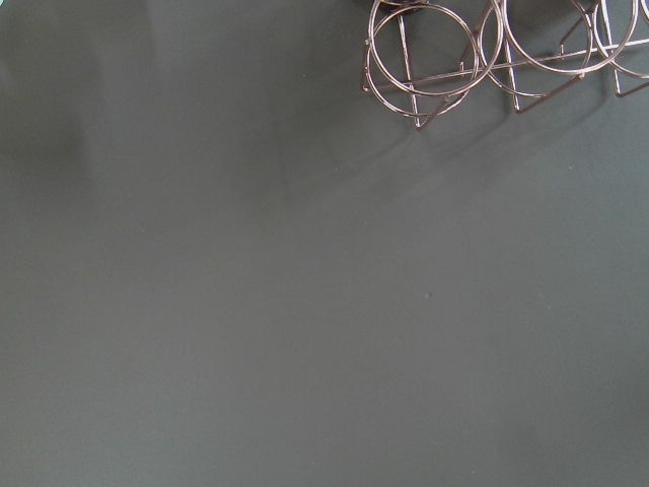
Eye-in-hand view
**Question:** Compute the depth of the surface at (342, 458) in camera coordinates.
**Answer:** 17 in.

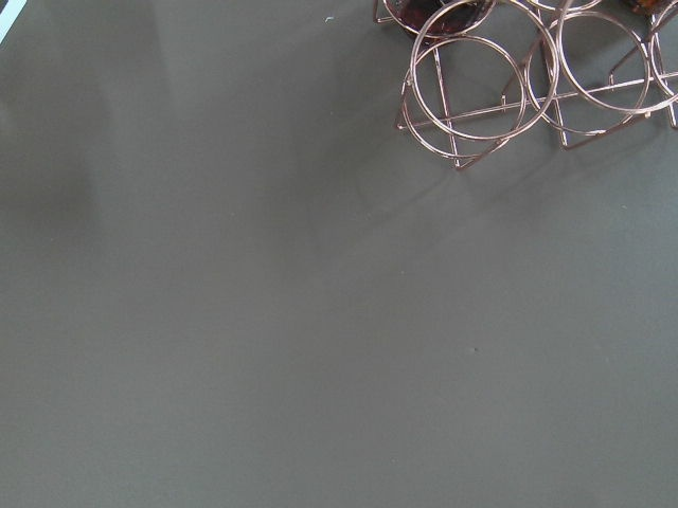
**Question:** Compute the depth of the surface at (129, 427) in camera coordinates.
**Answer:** 17 in.

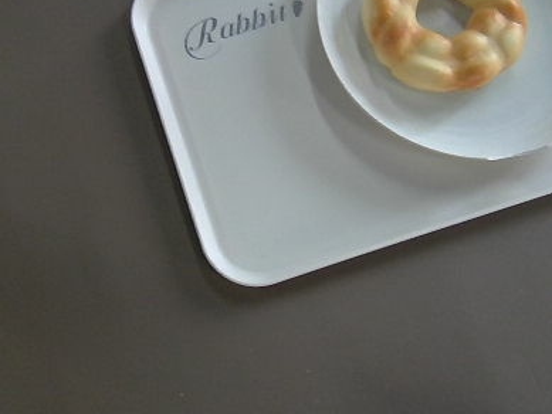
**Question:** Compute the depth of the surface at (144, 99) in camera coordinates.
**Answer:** 17 in.

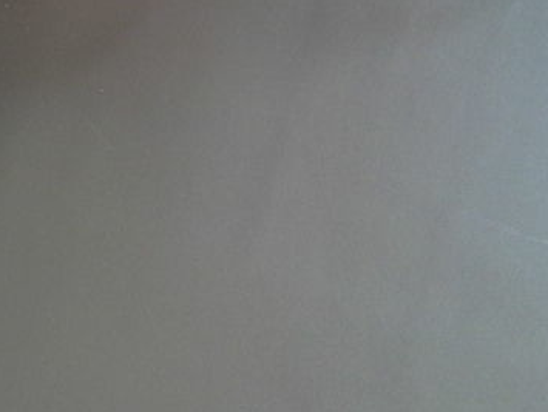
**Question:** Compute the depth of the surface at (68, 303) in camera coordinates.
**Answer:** 15 in.

